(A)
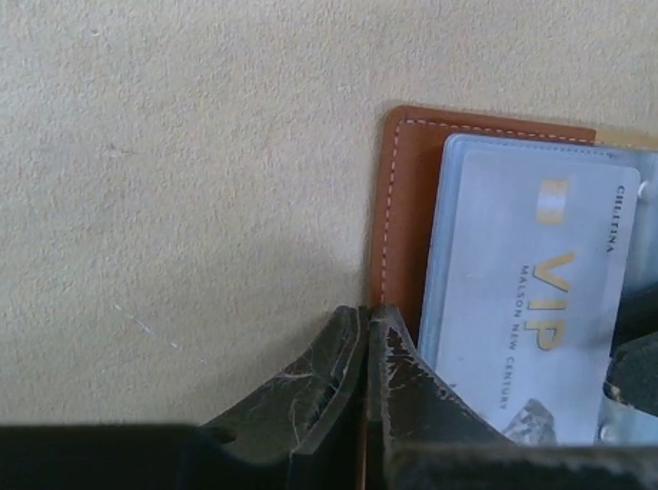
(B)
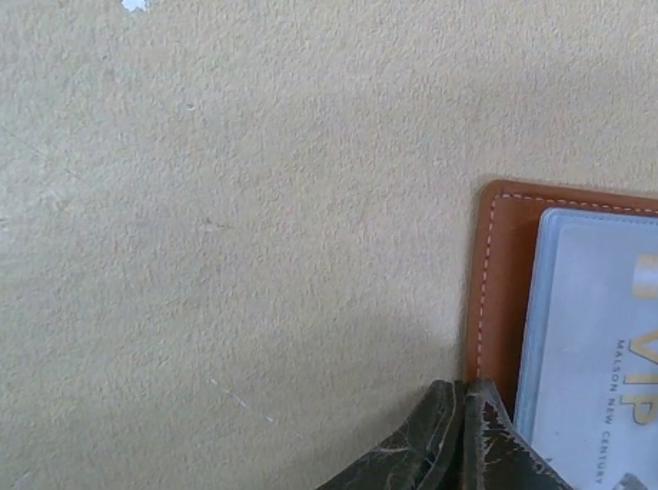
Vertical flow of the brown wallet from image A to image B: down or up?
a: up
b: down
b
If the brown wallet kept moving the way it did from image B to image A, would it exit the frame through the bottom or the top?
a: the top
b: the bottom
a
